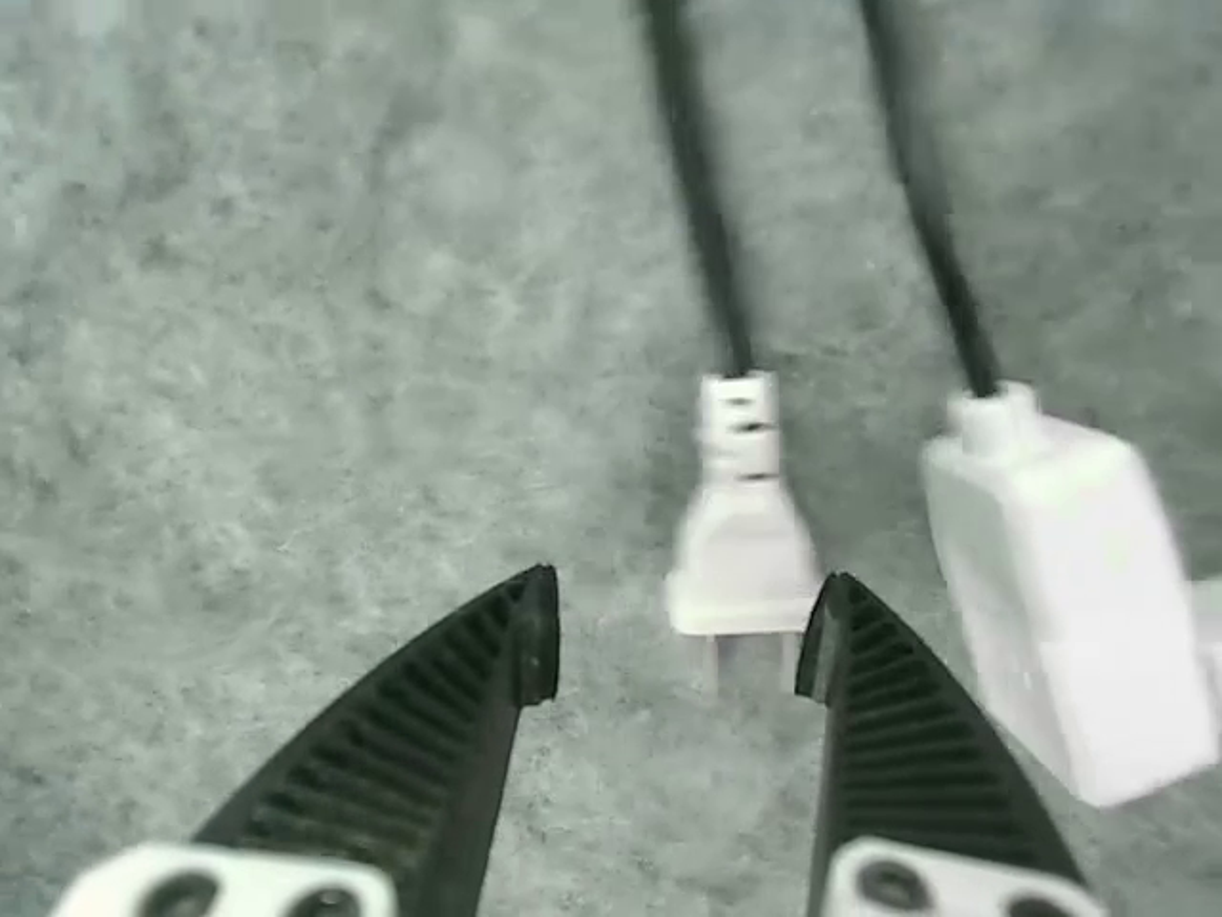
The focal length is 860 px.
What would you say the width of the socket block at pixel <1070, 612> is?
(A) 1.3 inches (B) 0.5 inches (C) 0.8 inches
A
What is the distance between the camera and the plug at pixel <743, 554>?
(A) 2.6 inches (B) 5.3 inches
B
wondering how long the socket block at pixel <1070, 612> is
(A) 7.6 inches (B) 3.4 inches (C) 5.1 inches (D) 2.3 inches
D
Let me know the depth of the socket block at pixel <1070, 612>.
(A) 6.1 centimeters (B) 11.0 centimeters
B
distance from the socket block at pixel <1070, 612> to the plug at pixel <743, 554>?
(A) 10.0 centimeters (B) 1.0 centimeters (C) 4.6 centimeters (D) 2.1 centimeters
C
